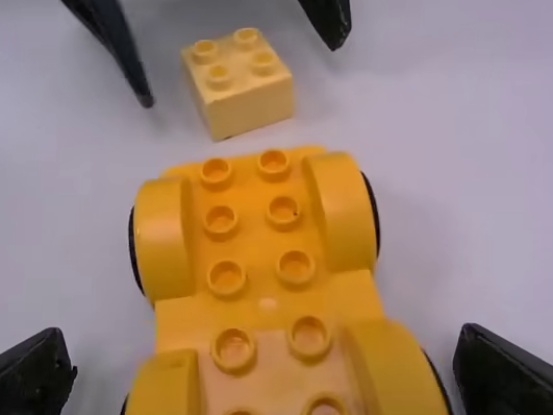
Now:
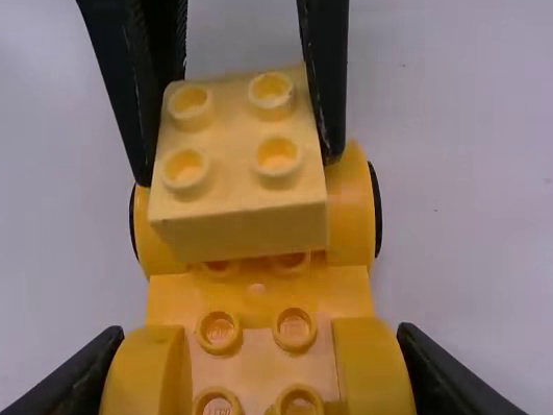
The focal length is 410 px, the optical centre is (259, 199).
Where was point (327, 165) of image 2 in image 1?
moved
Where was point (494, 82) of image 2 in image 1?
[463, 102]
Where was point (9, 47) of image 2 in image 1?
out of view
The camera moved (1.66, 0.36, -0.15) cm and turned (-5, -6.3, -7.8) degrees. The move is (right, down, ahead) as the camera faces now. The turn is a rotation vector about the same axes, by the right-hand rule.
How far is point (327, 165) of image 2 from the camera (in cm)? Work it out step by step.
Match in image 1: it moved, so can't triangulate
Depth ≈ 9.3 cm
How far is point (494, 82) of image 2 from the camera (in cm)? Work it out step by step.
Match in image 1: (463, 102)
Lens distortion: small
Corrected for the turn = (463, 102) rotated by (5, 6.3, 7.8) degrees = (544, 90)
Parallax in x = 544 - 494 = 50 px
Pixels from centre = 544 - 259 = 285 px
Depth = (focal length × move right - pixels from centre × move ahead) / parallax = (410 × 1.66 - 285 × (-0.15)) / 50 = (680.6 - (-42.75)) / 50 = 723.35 / 50 = 14.5 cm
